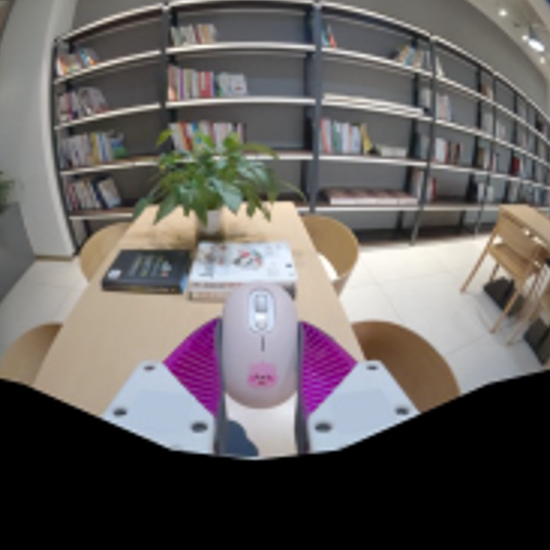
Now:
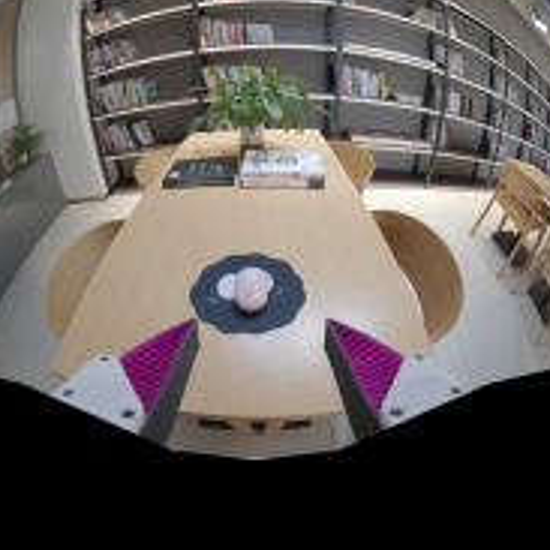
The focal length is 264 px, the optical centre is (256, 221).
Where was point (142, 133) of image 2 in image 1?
[109, 193]
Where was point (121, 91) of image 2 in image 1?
[87, 146]
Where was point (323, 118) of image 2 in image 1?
[299, 178]
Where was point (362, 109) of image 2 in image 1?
[342, 167]
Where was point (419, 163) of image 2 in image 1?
[403, 220]
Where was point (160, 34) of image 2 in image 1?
[129, 83]
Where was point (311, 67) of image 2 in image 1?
[287, 122]
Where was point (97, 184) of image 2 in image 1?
[64, 244]
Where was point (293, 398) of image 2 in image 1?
out of view
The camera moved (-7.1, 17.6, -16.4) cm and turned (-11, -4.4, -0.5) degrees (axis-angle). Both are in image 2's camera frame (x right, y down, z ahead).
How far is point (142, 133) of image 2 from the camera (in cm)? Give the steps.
Same point in image 1: (109, 193)
Lens distortion: too large to triangulate
Depth by eye: about 224.0 cm
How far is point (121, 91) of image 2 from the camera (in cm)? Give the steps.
Same point in image 1: (87, 146)
Lens distortion: too large to triangulate
Depth by eye: about 196.7 cm
